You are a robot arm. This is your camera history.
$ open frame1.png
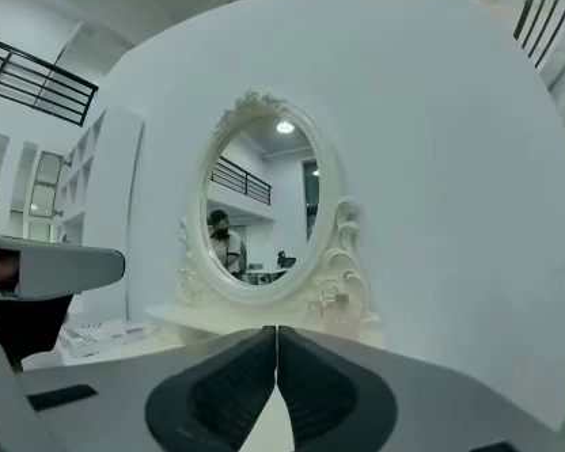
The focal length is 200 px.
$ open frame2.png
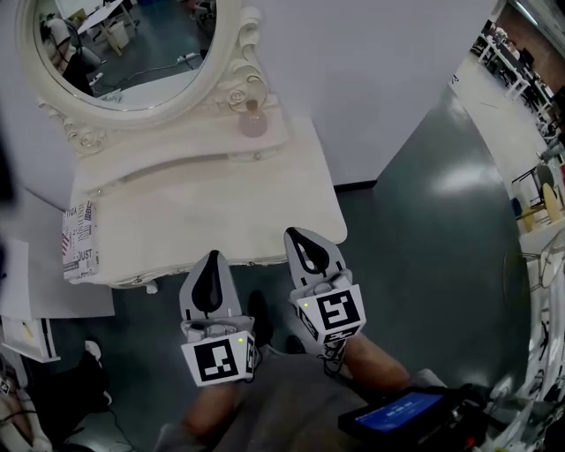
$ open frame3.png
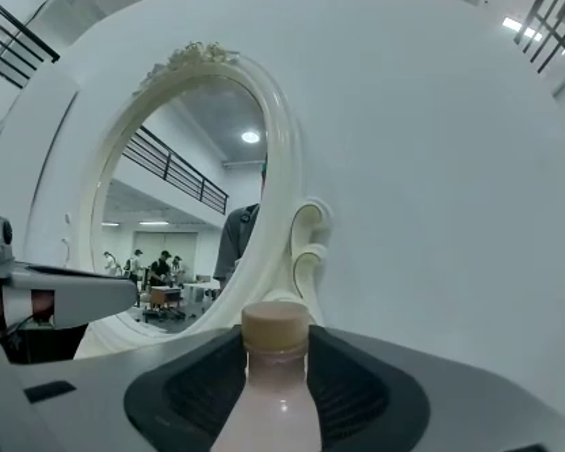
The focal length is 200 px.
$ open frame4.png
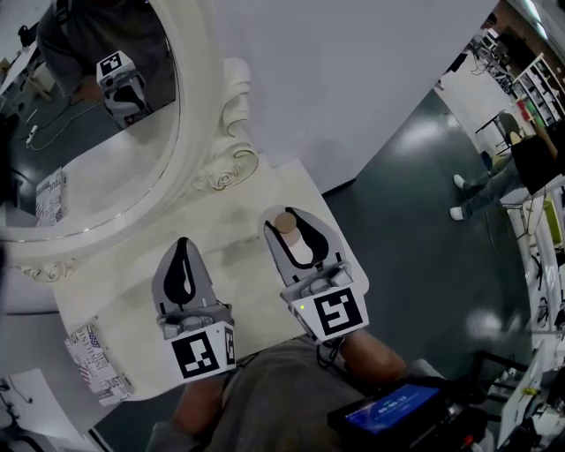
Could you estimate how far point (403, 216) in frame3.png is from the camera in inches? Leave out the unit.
10.6
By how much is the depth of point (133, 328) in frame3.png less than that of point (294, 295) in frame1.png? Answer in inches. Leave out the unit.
8.8
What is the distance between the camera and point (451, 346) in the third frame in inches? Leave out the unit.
8.6
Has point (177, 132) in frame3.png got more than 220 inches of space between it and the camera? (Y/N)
N.
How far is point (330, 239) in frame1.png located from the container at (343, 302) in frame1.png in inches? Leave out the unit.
6.0
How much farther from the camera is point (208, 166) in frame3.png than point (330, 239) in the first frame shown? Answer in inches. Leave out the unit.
126.3
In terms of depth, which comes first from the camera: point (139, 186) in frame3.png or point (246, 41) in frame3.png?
point (246, 41) in frame3.png
